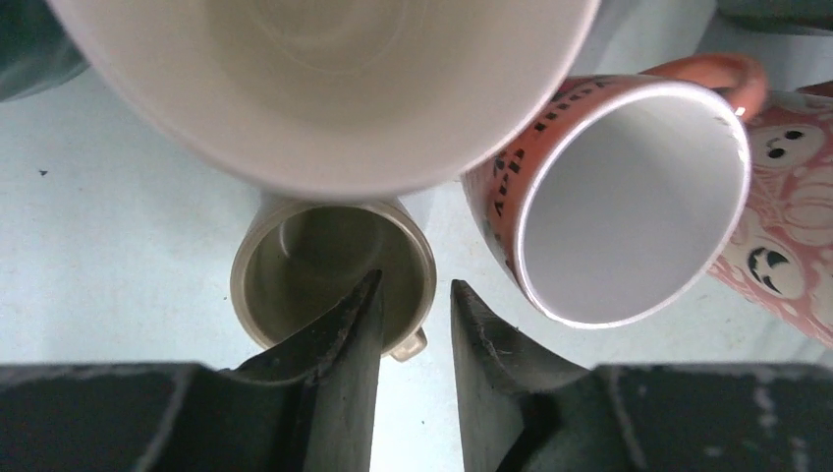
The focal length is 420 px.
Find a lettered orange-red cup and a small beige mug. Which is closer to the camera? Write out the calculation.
Lettered orange-red cup: pixel (629, 197), depth ~ 14.3 cm
Small beige mug: pixel (305, 275), depth ~ 17.9 cm
Compare the depths: 14.3 < 17.9
Closer to the camera: lettered orange-red cup
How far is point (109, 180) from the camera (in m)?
0.158
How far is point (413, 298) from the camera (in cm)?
15.3
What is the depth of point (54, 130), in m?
0.147
